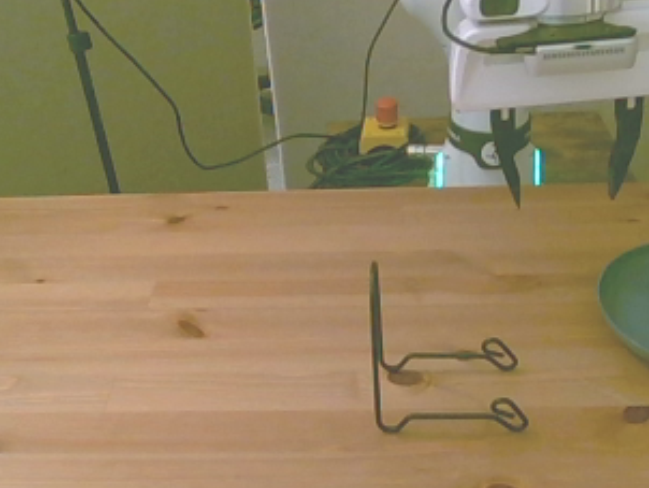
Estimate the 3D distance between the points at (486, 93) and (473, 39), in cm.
5.0
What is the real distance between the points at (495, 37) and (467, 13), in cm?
3.1
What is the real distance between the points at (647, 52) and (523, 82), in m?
0.10
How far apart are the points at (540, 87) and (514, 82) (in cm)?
2.2
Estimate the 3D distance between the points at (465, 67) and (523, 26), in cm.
5.7
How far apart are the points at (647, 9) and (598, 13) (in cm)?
5.0
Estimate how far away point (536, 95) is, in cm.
71.6
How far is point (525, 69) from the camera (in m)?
0.71
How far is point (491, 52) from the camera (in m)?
0.70
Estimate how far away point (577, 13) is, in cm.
65.8
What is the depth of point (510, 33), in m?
0.68
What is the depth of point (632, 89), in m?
0.71
